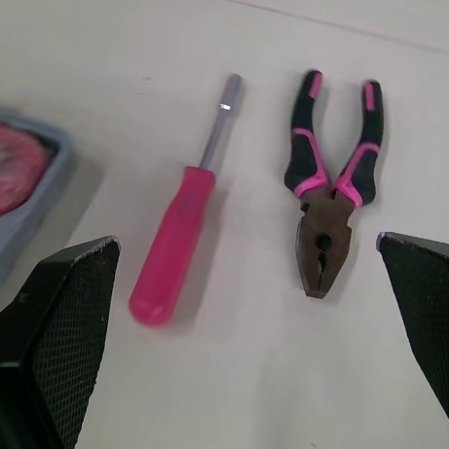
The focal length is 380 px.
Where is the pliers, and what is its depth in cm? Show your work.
Position in the image: (327, 205)
Edge pixels: (285, 180), (375, 191)
Span in the image = sqrt((375 - 285)^2 + (191 - 180)^2) = 91 px
Actual span: about 4.8 cm
Depth = focal length * actual span / span in the image = 380 * 4.8 / 91 = 20.0 cm
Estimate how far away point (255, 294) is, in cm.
18.8
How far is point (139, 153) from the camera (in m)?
0.228
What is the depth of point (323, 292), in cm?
17.8
